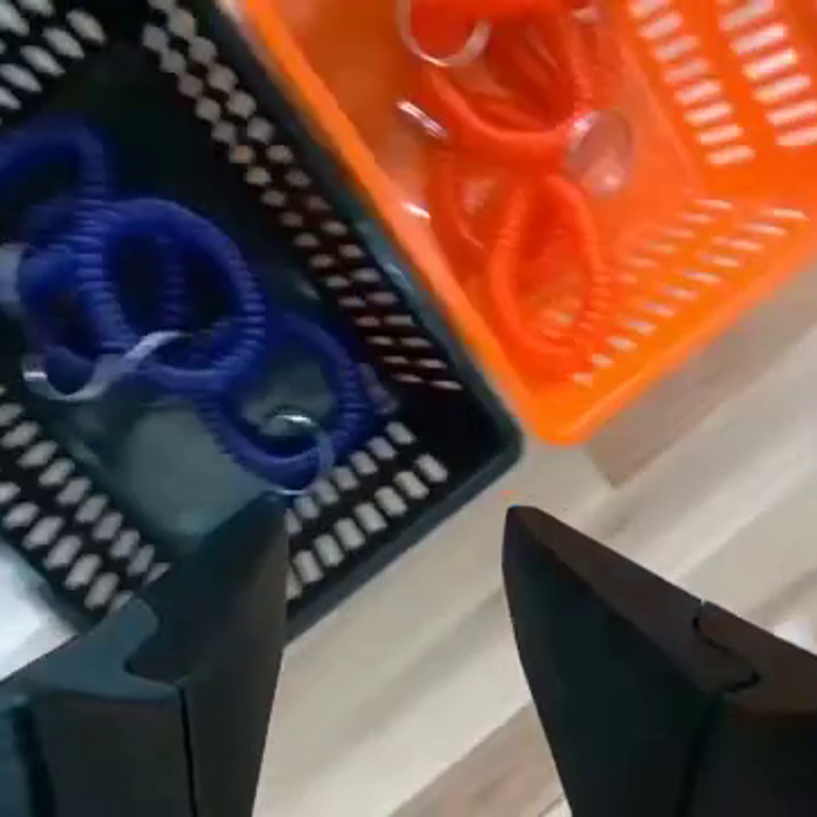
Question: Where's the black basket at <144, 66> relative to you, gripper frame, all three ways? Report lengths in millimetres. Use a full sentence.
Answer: I can touch the black basket at <144, 66> with my fingertips by moving 63 millimeters left, 76 millimeters up and 114 millimeters forward.

